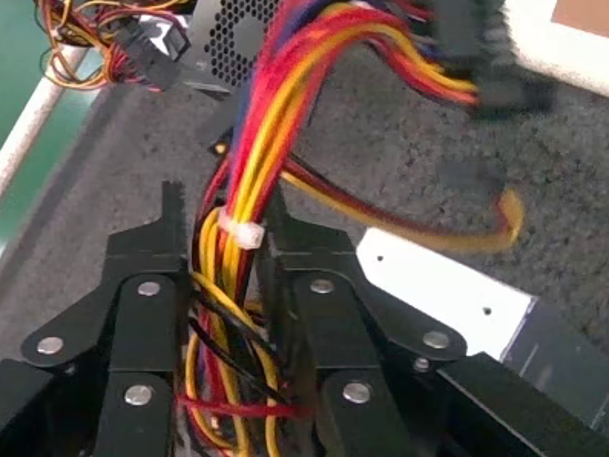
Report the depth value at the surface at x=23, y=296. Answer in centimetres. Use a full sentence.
The surface at x=23, y=296 sits 73.3 centimetres from the camera.
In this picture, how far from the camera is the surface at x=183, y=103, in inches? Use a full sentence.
The surface at x=183, y=103 lies at roughly 26.2 inches from the camera.
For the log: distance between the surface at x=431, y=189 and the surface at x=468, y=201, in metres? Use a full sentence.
The 3D distance between the surface at x=431, y=189 and the surface at x=468, y=201 comes to 0.029 metres.
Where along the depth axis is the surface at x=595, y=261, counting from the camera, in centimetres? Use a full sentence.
The surface at x=595, y=261 lies at roughly 42.4 centimetres from the camera.
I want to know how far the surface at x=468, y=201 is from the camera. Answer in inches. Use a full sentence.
The camera sees the surface at x=468, y=201 at a depth of 18.8 inches.
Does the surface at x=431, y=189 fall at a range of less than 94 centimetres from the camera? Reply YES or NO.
YES
